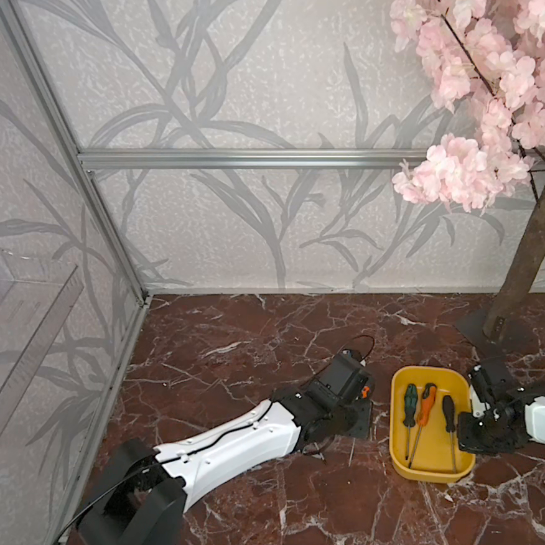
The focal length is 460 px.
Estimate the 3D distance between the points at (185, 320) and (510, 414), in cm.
83.3
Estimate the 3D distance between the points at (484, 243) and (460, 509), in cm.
64.8
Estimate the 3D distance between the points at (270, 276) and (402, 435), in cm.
55.8
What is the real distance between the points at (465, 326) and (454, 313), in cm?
4.8
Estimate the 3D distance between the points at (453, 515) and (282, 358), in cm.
50.8
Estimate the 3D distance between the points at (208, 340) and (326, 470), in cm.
44.6
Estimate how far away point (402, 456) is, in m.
0.924
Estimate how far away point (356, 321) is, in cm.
116.7
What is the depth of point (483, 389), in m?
0.755
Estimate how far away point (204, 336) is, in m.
1.141
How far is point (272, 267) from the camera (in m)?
1.216
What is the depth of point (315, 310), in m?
1.195
